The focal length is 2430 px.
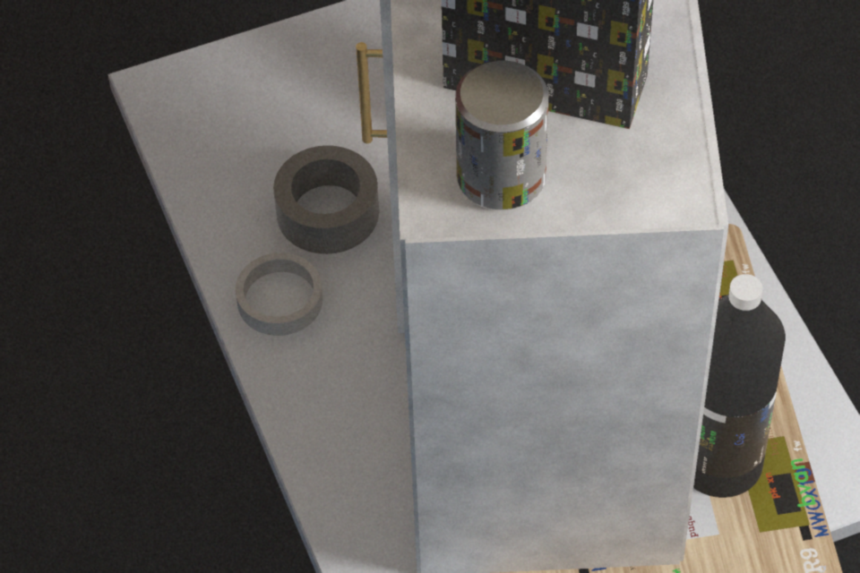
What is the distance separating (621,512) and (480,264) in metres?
0.442

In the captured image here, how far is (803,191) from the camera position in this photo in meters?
3.542

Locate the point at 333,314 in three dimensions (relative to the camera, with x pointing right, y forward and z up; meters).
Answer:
(-0.104, 2.627, -0.031)

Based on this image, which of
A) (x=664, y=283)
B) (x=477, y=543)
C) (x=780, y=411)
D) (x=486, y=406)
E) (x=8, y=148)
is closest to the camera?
(x=664, y=283)

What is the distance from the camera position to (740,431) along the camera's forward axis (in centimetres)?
238.1

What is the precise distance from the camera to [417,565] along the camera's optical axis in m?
2.429

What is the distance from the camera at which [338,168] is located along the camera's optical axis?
8.859 ft

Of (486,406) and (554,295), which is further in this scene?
(486,406)

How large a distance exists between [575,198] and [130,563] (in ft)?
4.539

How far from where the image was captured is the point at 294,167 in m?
2.683

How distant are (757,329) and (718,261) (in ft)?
0.902

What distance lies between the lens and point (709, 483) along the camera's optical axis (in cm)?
246.7

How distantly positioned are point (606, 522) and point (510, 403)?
243 mm

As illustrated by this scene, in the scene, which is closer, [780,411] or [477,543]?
[477,543]

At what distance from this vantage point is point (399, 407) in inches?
100.63

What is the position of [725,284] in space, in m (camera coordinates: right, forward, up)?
(0.321, 2.639, 0.002)

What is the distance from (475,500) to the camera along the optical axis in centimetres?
232.1
